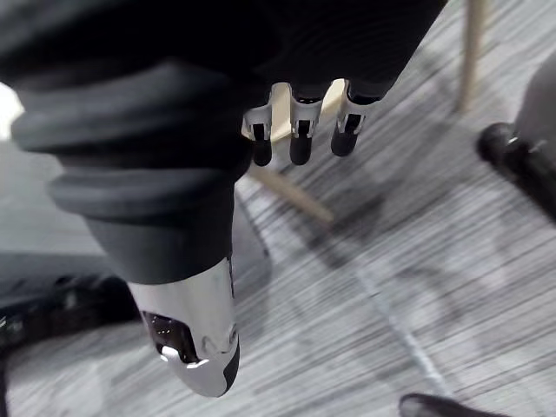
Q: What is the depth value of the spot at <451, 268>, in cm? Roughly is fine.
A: Around 47cm.
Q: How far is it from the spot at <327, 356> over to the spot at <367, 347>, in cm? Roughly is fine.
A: Around 8cm.
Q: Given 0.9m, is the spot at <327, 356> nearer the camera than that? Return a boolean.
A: True
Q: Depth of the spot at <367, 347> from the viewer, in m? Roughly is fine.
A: Around 0.50m.
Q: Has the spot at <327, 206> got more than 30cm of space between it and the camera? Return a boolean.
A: True
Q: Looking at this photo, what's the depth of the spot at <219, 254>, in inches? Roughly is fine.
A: Around 3in.
